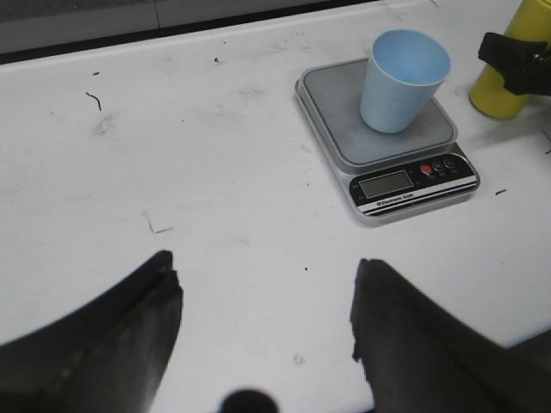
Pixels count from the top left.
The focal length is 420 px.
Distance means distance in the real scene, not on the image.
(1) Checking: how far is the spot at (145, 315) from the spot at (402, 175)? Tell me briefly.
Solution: Looks like 389 mm.
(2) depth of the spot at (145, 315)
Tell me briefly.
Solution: Depth: 90 mm.
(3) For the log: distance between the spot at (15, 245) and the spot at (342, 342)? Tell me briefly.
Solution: My estimate is 309 mm.
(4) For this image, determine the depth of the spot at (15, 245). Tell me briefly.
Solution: About 392 mm from the camera.
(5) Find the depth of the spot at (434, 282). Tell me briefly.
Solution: About 404 mm.
